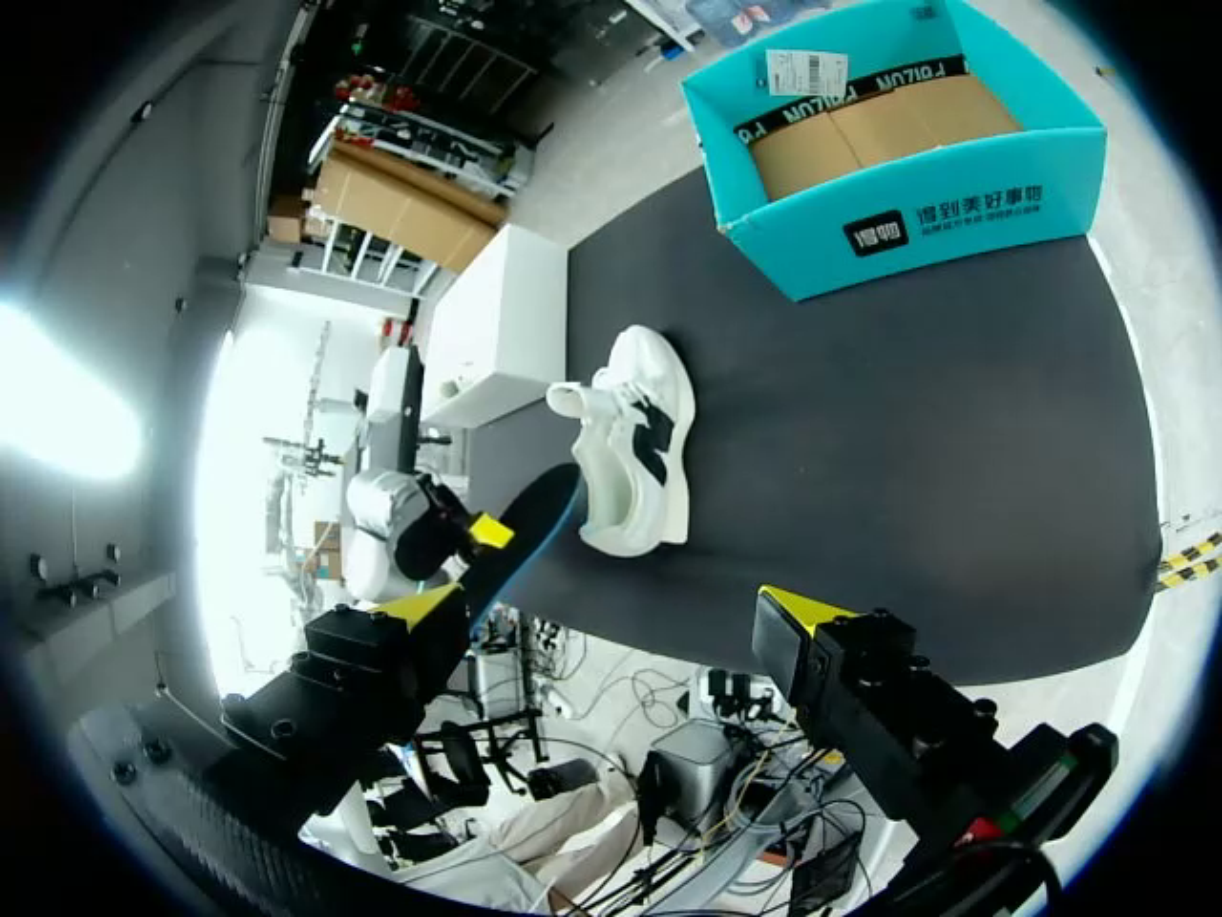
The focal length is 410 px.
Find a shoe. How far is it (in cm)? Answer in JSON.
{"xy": [631, 449], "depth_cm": 43.2}
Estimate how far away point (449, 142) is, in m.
2.496
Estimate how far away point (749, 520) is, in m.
0.420
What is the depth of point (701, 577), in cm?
45.4
